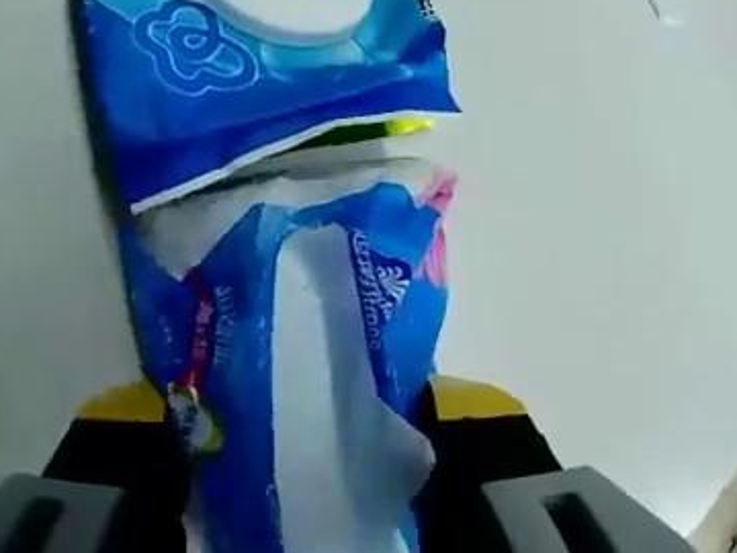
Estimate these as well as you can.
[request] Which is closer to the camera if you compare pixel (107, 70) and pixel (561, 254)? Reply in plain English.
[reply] It looks like pixel (107, 70) is nearer.
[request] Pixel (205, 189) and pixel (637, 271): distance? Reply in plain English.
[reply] approx 21.7cm
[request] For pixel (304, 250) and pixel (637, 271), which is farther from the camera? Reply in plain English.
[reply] Probably pixel (637, 271).
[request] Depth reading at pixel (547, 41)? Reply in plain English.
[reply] It's about 18.4cm away.
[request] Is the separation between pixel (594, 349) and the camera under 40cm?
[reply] yep
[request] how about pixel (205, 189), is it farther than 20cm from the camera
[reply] nope
